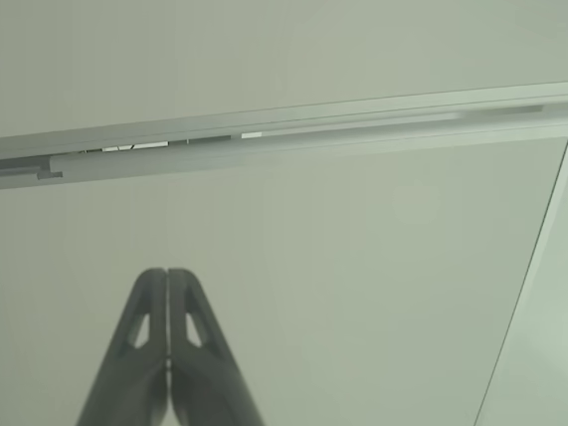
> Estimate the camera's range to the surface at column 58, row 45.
54.9 centimetres.
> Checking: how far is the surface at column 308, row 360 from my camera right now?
89.8 centimetres.
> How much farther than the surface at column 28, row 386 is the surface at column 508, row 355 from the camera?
27.0 centimetres.
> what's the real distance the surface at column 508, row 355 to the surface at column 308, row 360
40.1 centimetres.
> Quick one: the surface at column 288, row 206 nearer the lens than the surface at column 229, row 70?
No.
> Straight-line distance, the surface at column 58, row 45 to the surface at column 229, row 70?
21.1 centimetres.
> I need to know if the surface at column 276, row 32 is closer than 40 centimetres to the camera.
No.
